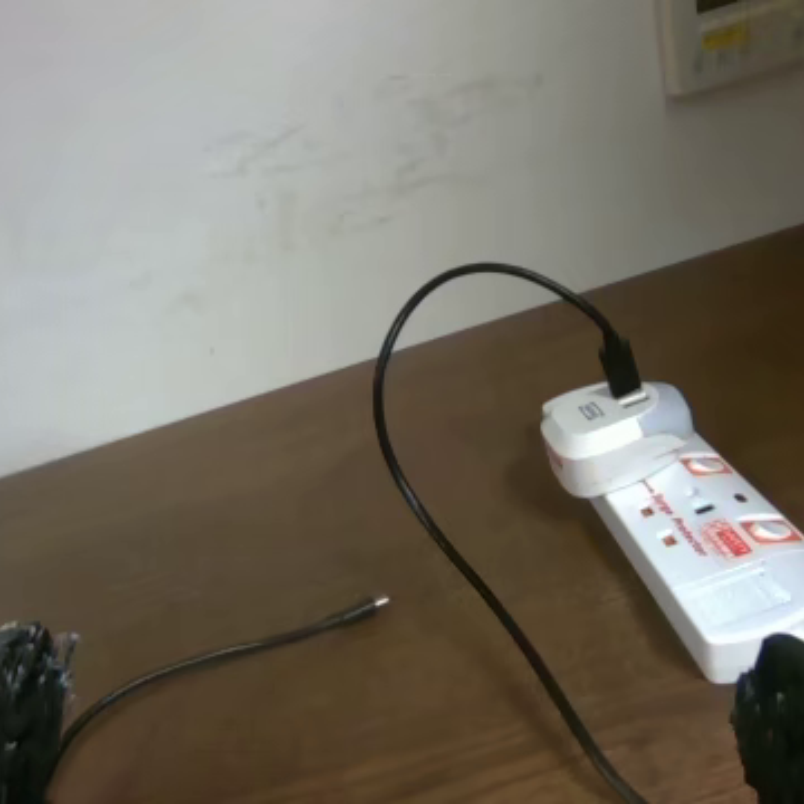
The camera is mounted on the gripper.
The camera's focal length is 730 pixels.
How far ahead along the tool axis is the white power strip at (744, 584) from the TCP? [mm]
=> about 159 mm
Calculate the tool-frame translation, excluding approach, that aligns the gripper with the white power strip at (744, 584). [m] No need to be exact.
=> 0.13 m to the right and 0.11 m down
